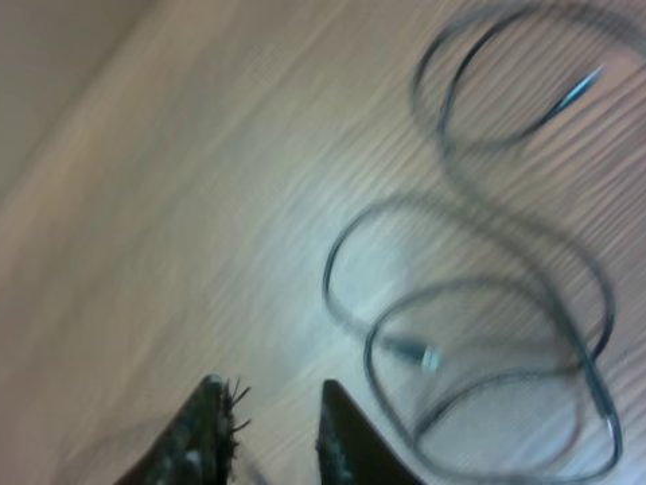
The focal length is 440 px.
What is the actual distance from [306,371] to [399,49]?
30.3 centimetres

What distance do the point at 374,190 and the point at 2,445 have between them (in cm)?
49.0

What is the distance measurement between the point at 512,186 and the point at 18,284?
514mm

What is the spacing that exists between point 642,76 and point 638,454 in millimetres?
291

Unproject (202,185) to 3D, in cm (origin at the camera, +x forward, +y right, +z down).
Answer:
(42.6, -12.1, -5.7)

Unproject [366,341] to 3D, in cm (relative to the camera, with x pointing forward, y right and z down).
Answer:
(39.1, 3.7, 8.7)

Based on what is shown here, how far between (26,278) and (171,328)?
0.624ft

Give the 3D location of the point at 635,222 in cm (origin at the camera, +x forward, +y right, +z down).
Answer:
(36.1, 24.1, -1.5)

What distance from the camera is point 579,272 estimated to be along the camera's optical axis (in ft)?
1.199

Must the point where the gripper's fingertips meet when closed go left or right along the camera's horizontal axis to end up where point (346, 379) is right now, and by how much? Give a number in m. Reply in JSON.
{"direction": "right", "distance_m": 0.030}

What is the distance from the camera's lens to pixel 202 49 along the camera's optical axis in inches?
17.06

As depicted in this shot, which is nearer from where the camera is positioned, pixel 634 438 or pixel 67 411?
pixel 634 438

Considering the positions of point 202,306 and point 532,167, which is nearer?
point 532,167

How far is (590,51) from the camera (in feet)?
1.222

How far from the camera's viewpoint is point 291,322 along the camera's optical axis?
40.3cm

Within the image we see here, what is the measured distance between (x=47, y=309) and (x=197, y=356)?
186 mm

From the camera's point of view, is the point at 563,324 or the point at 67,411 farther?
the point at 67,411

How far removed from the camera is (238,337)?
411 millimetres

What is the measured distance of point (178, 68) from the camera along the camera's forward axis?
437mm

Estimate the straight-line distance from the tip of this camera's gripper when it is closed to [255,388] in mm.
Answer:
332

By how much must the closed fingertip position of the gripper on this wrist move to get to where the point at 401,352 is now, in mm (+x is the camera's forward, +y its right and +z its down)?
(291, 76, 60)

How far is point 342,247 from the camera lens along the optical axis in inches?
15.70

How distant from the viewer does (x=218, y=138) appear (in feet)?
1.396

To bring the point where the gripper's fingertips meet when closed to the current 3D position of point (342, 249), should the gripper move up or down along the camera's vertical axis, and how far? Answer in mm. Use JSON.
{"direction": "up", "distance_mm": 28}

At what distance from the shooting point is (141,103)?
44.3 centimetres
